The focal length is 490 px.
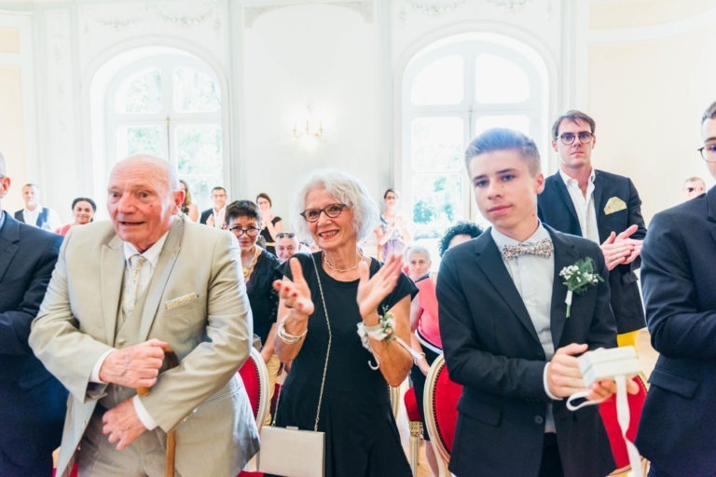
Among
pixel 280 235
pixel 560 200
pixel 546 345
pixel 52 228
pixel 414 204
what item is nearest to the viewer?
pixel 546 345

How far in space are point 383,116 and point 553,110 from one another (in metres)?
2.39

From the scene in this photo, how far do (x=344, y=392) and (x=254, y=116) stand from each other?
627cm

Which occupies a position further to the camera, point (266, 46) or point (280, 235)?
point (266, 46)

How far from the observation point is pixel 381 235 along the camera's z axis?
22.7ft

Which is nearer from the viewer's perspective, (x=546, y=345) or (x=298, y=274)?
(x=546, y=345)

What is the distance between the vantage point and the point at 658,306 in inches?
57.8

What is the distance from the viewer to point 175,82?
8.24m

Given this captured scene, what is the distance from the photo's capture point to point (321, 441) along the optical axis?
162 centimetres

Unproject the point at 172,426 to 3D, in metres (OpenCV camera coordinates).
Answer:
(-0.54, 0.54, 1.42)

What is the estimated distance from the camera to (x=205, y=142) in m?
8.26

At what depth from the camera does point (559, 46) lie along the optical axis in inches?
267

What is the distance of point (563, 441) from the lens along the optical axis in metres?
1.33

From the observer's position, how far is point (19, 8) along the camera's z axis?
7.48 m

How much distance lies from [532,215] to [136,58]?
826 cm

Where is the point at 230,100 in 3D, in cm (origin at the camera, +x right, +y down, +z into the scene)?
(-191, -208, 736)

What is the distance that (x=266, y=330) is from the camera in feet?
8.73

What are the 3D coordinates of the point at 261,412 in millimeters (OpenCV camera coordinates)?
(-394, 711, 2006)

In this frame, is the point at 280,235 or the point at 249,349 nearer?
the point at 249,349

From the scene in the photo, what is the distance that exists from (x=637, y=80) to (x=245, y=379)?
684cm

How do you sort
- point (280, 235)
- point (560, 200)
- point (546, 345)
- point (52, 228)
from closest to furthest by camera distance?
point (546, 345), point (560, 200), point (280, 235), point (52, 228)

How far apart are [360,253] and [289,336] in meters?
0.46

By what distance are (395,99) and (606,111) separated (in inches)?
115
